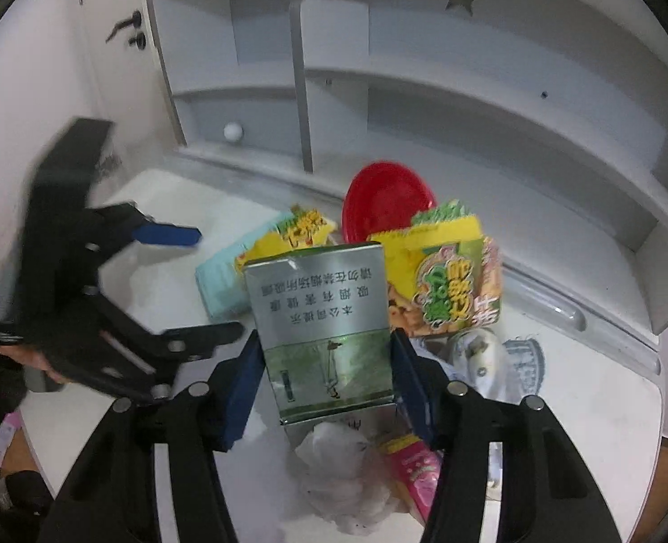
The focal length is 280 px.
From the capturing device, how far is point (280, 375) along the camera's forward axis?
0.109 metres

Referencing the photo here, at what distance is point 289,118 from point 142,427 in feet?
0.979

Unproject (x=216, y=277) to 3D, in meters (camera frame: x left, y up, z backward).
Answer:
(0.087, -0.004, -0.193)

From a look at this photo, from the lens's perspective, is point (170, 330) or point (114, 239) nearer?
point (170, 330)

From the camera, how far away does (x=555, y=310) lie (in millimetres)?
180

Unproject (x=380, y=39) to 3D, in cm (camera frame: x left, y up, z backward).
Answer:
(-6.1, 29.2, -25.1)

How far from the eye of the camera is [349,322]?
0.111 m

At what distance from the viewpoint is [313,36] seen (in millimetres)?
183

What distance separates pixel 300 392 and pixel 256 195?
221 millimetres

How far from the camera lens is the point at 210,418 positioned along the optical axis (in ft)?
0.212

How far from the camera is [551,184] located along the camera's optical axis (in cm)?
26.4

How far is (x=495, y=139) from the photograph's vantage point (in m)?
0.275

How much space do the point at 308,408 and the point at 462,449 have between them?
0.076 meters

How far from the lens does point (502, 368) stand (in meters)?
0.113

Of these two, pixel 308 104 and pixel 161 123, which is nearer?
pixel 308 104

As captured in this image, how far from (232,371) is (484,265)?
0.126 metres

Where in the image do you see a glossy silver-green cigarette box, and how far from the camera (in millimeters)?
(321, 321), 109 millimeters

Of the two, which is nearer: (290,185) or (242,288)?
(242,288)
